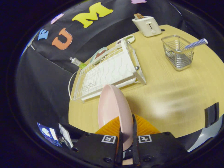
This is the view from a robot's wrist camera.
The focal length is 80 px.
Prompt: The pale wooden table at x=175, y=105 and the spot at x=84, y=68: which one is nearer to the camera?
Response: The pale wooden table at x=175, y=105.

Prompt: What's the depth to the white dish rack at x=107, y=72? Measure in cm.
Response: 40.4 centimetres.

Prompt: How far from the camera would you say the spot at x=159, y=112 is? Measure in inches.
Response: 6.2 inches.

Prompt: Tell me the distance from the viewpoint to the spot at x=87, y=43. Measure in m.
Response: 0.662 metres.

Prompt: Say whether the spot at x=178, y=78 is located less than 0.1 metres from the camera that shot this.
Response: No.

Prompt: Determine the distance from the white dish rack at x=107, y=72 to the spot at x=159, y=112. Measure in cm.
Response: 32.9 centimetres.

